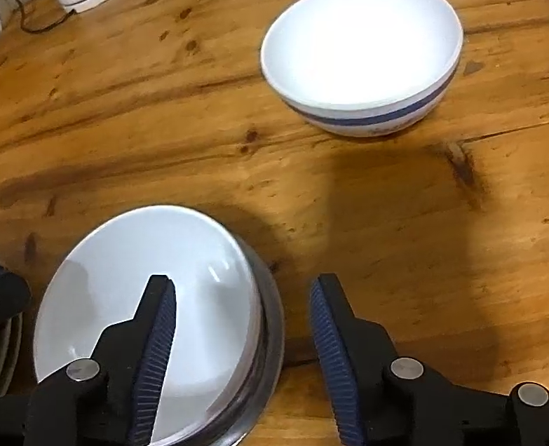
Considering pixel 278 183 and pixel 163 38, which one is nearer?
pixel 278 183

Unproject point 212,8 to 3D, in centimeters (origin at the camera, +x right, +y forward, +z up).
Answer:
(-6.0, 38.6, 21.2)

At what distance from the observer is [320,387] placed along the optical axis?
194 mm

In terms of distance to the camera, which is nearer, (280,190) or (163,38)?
(280,190)

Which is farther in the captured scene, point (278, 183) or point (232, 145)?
point (232, 145)

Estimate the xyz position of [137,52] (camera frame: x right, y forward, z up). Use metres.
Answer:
(-0.135, 0.386, 0.167)

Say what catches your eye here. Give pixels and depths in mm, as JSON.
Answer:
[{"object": "nested white bowl", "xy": [207, 306], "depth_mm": 181}]

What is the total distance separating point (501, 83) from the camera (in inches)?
9.43

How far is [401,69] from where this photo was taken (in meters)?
0.244

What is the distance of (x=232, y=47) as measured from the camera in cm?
34.0

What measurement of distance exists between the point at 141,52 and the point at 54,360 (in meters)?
0.314

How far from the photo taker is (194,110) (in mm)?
315

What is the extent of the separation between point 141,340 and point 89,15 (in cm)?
53.4

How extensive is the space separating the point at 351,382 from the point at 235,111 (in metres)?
0.249

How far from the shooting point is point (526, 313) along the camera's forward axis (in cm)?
17.7

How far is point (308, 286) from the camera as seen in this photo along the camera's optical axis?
0.726 feet

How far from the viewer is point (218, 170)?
0.279 m

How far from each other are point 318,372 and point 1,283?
14.8cm
